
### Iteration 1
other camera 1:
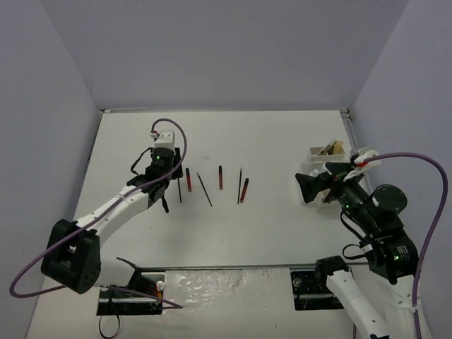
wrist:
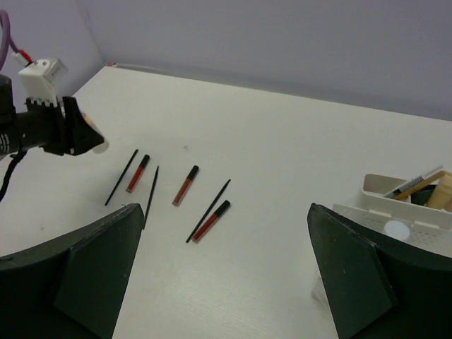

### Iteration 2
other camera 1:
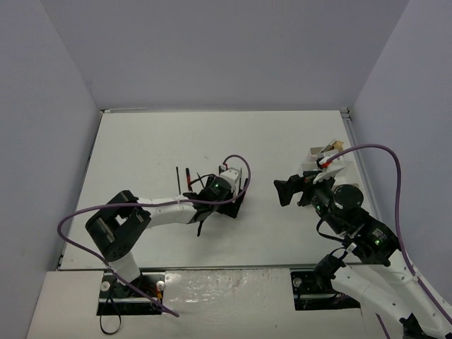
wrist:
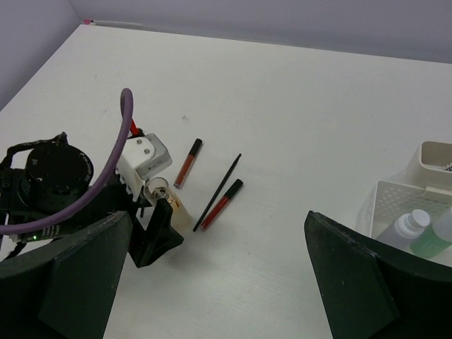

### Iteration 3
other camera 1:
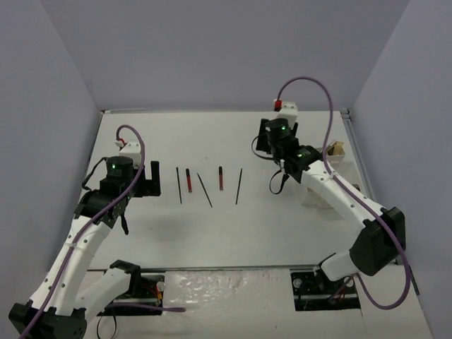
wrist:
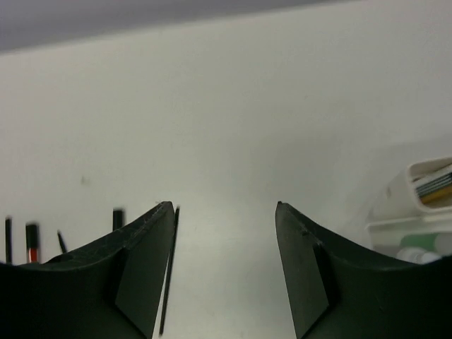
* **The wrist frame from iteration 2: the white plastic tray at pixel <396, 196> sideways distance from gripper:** Right 0.228 meters
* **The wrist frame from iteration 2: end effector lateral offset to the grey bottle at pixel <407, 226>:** Right 0.212 meters
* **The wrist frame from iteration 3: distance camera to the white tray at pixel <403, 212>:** 0.257 meters
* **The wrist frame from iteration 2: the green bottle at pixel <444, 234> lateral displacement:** Right 0.255 meters
